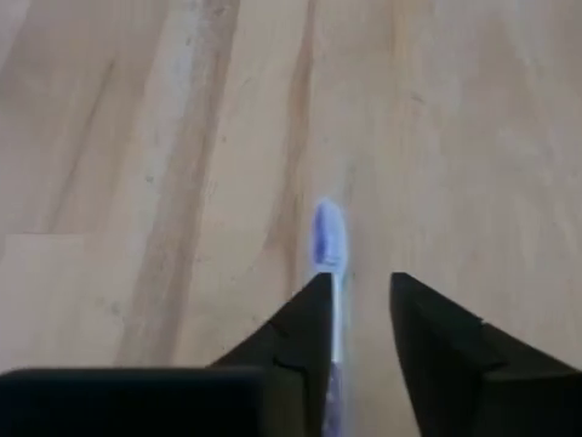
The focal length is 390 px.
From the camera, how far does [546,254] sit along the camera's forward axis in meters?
0.16

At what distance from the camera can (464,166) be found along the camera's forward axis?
18.1 centimetres

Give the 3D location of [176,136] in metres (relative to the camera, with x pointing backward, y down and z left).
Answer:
(-0.210, -0.043, 0.059)

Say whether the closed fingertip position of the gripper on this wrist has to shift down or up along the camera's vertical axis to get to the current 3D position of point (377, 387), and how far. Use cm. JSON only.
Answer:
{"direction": "down", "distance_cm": 4.6}

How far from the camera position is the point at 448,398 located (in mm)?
66

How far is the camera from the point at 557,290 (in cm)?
15.3

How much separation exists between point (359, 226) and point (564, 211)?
0.302ft

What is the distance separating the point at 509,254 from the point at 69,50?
0.27 meters

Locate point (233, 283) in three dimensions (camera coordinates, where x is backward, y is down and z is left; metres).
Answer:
(-0.174, 0.028, 0.025)

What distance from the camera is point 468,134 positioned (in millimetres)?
188

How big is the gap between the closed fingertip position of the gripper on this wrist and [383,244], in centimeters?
6.8

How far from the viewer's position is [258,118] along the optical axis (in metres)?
0.21

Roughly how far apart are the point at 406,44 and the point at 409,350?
0.19m

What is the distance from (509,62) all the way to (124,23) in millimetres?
229

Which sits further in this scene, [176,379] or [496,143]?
[496,143]

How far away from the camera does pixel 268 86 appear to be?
0.22 metres

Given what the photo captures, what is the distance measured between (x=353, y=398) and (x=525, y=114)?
15.9 centimetres

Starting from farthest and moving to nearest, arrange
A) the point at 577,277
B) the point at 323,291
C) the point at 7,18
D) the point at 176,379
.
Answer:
1. the point at 7,18
2. the point at 577,277
3. the point at 323,291
4. the point at 176,379

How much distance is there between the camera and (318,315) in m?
0.08

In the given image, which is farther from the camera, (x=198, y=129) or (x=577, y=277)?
(x=198, y=129)

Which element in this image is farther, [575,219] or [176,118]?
[176,118]

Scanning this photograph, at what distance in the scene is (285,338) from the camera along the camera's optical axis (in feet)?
0.22

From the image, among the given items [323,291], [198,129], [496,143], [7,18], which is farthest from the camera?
[7,18]

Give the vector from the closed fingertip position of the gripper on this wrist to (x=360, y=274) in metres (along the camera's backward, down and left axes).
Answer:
(-0.059, 0.005, -0.011)

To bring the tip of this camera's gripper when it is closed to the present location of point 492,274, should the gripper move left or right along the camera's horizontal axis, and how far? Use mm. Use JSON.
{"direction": "right", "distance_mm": 66}

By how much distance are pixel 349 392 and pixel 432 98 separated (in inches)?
5.81

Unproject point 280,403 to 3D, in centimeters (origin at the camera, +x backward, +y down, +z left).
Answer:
(-4.1, 1.9, 0.1)
